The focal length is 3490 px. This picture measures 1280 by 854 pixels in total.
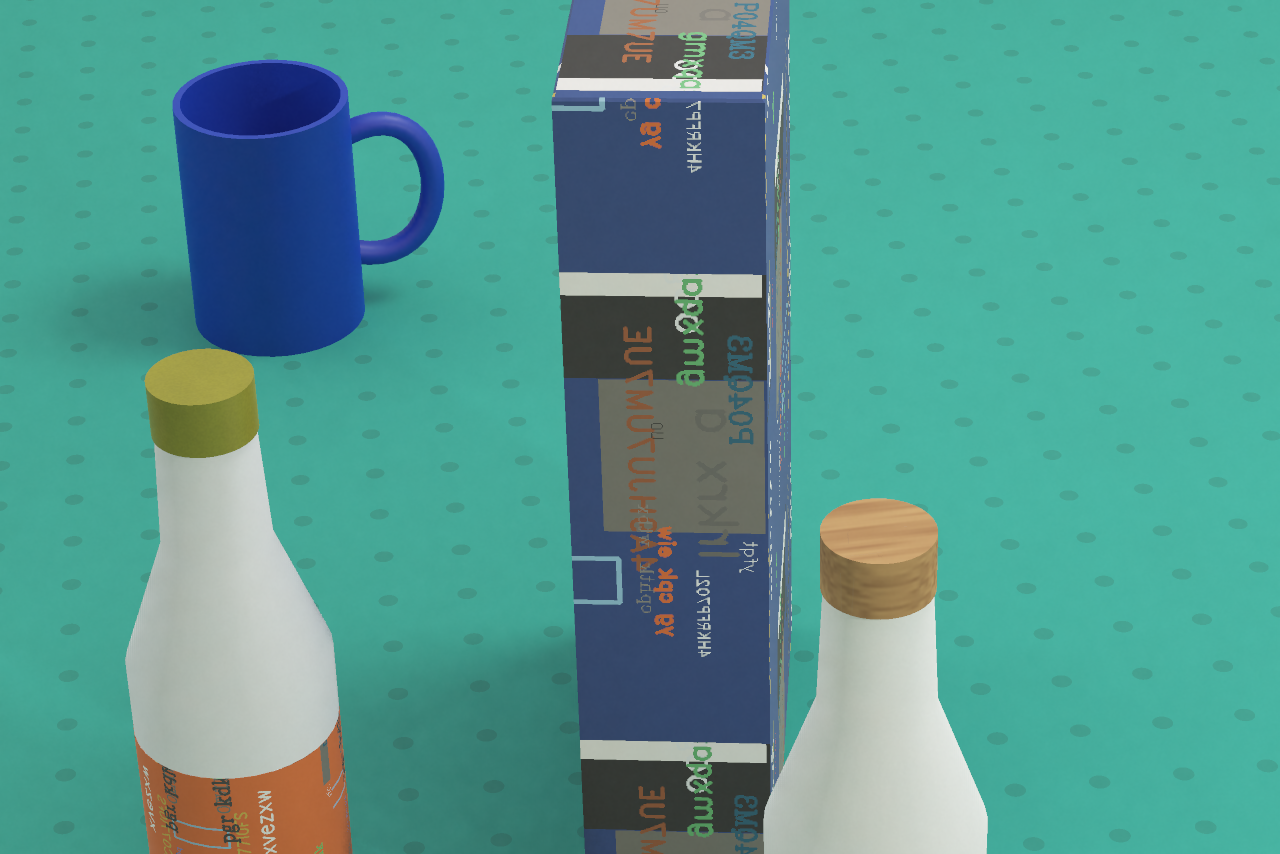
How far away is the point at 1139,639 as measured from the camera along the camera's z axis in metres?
1.237

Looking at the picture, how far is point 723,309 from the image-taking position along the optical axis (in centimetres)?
97.0

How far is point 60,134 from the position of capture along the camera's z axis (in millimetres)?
1591

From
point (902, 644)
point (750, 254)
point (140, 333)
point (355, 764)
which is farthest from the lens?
point (140, 333)

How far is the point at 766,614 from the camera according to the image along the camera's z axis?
40.33 inches

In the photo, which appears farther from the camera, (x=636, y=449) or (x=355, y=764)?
(x=355, y=764)

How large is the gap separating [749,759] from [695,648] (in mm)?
44

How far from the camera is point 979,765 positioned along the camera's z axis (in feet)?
3.864

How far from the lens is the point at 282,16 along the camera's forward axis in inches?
66.59

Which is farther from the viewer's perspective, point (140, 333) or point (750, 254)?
point (140, 333)

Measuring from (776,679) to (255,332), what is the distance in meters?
0.392

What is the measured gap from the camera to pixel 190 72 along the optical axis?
1642 mm

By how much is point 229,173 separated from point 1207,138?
1.492 feet

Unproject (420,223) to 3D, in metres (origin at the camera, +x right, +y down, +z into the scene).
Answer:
(-0.090, -0.084, 1.434)

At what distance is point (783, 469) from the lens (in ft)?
3.715

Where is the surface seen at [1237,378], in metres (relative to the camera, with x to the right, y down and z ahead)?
(0.237, -0.019, 1.384)

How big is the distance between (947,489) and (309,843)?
0.384 meters
